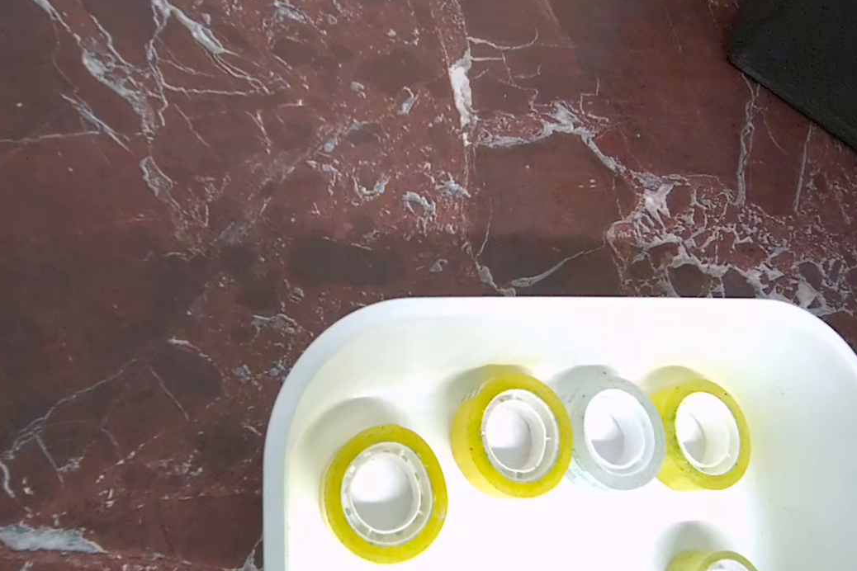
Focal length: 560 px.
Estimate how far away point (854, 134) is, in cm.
34.5
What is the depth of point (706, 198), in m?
0.316
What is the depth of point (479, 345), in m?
0.217
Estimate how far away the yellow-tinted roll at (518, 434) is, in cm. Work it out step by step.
Real size ≈ 5.2 cm
Edges: (452, 434), (572, 434)
Apparent size = 572 - 452 = 120 px
Depth = focal length × real size / apparent size = 560 × 5.2 / 120 = 24.3 cm
